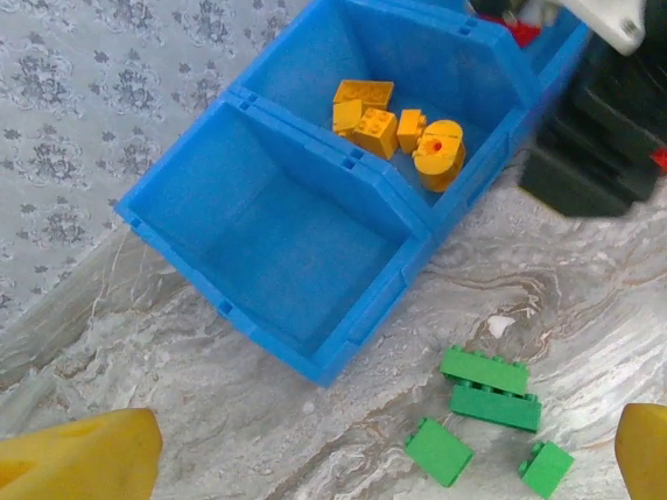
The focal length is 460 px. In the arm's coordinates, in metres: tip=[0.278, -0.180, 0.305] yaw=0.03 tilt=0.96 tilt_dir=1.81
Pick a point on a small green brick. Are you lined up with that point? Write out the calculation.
Small green brick: pixel (508, 377)
Where the gripper would land, going straight down: (494, 480)
Gap right in the picture ~ 0.020 m
Gap up in the picture ~ 0.068 m
Picture right, in the arm's axes = (cos(yaw), sin(yaw)) = (cos(0.03), sin(0.03)) = (1.000, 0.030)
Picture up, in the arm's axes = (-sin(yaw), cos(yaw)) = (-0.030, 1.000)
Move = gap right * picture right + gap up * picture up = 0.020 * (1.000, 0.030) + 0.068 * (-0.030, 1.000) = (0.018, 0.069) m
New position = tip + move = (0.278, -0.180) + (0.018, 0.069) = (0.296, -0.111) m
Length of the move = sqrt(0.018**2 + 0.069**2) = 0.071 m
Lined up (within 0.02 m)? 0.071 >= 0.02, so no
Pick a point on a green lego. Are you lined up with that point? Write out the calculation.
Green lego: pixel (439, 452)
Where the gripper would land, going straight down: (494, 480)
Gap right in the picture ~ -0.035 m
Gap up in the picture ~ 0.017 m
Picture right, in the arm's axes = (cos(yaw), sin(yaw)) = (cos(0.03), sin(0.03)) = (1.000, 0.030)
Picture up, in the arm's axes = (-sin(yaw), cos(yaw)) = (-0.030, 1.000)
Move = gap right * picture right + gap up * picture up = -0.035 * (1.000, 0.030) + 0.017 * (-0.030, 1.000) = (-0.036, 0.016) m
New position = tip + move = (0.278, -0.180) + (-0.036, 0.016) = (0.242, -0.164) m
Length of the move = sqrt((-0.036)**2 + 0.016**2) = 0.039 m
Lined up (within 0.02 m)? 0.039 >= 0.02, so no
